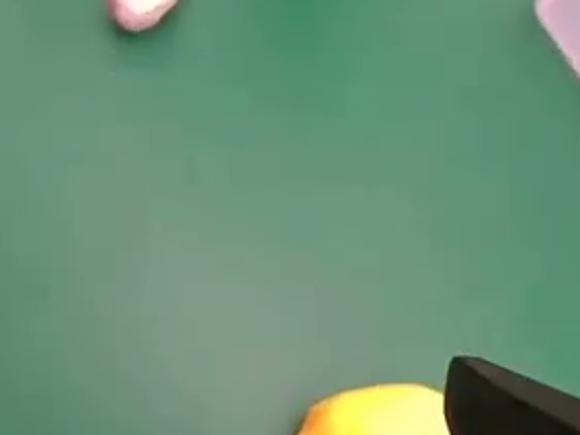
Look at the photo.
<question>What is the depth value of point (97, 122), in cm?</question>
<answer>35.7 cm</answer>
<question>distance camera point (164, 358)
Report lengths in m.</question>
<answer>0.311 m</answer>
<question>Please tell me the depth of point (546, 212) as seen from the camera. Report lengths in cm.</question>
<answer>37.1 cm</answer>
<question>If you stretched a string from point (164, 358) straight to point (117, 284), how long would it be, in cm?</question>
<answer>4.4 cm</answer>
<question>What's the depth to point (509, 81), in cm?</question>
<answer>40.0 cm</answer>
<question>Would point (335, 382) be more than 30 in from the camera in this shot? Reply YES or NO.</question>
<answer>NO</answer>
